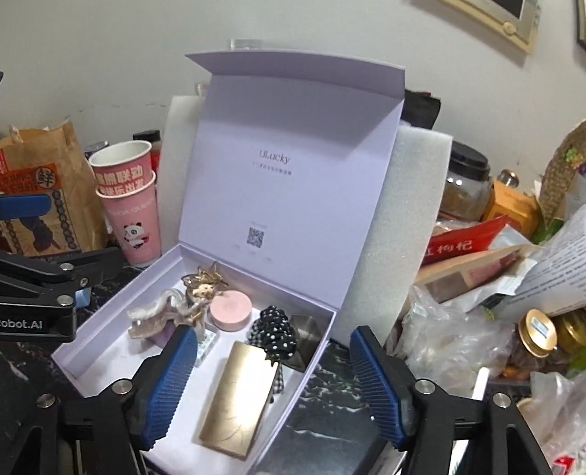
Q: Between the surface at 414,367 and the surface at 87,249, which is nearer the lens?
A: the surface at 414,367
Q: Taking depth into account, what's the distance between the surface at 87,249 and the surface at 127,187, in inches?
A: 5.3 inches
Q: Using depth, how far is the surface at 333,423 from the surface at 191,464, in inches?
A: 5.8 inches
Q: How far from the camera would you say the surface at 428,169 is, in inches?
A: 8.8 inches
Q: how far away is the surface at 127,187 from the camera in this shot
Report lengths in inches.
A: 12.1 inches
